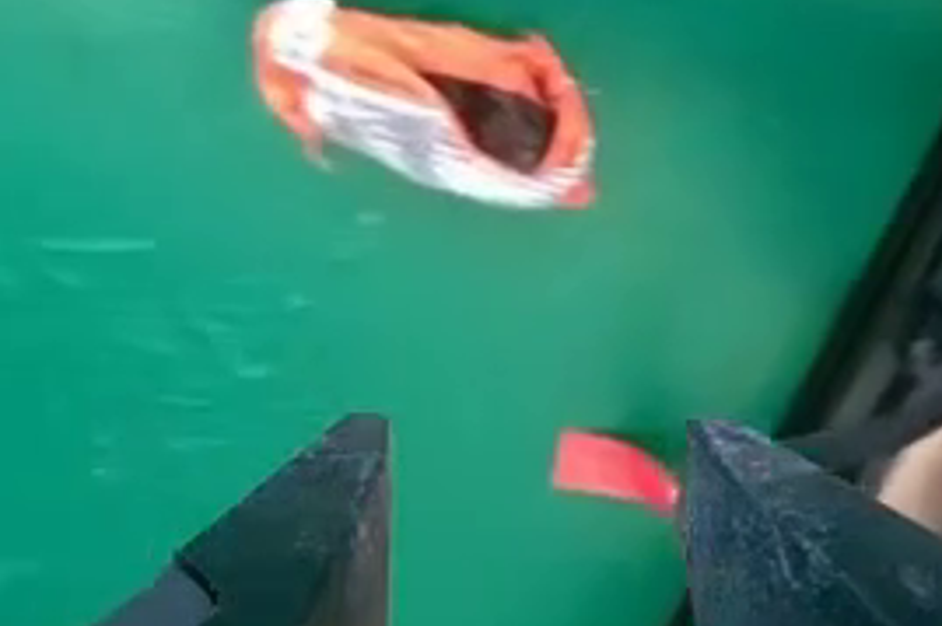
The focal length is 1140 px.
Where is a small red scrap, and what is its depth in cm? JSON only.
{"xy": [618, 470], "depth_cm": 27.5}
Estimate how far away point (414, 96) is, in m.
0.217
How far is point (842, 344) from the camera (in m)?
0.261
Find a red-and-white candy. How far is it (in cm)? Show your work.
Position in the image: (418, 92)
Endpoints: (258, 71), (588, 134)
Span in pixels = √((588 − 258)² + (134 − 71)²) = 336 px
Actual span ≈ 6.6 cm
Depth = focal length × actual span / span in pixels = 1140 × 6.6 / 336 = 22.4 cm
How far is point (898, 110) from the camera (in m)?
0.239
